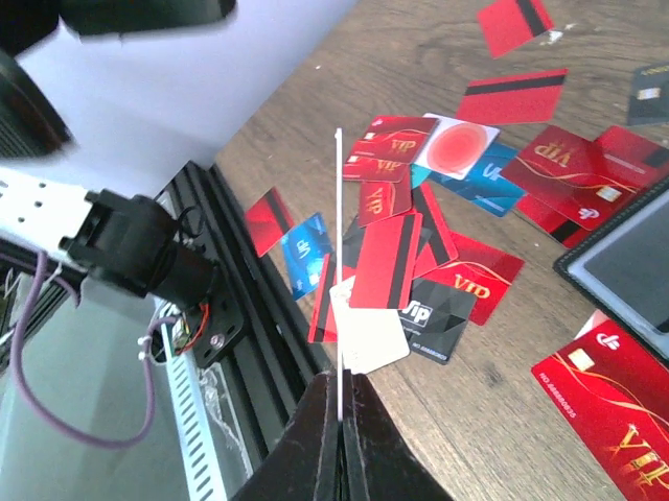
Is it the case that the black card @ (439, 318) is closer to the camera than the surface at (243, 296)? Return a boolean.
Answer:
true
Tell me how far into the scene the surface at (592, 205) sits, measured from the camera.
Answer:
approx. 26.3 cm
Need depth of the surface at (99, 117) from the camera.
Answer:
approx. 60.1 cm
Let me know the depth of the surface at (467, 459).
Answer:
approx. 23.8 cm
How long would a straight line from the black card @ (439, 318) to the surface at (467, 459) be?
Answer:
approx. 9.1 cm
